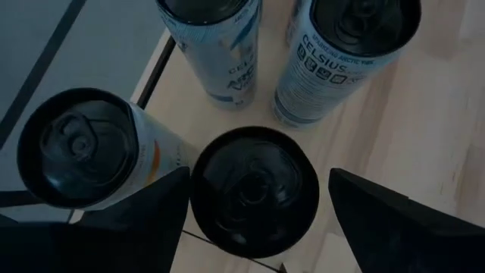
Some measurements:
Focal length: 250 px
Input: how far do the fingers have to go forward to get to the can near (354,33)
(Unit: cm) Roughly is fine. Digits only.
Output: 3
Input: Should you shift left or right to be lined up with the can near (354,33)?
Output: right
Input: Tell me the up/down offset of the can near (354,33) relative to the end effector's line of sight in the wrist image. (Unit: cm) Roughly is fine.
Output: 6 up
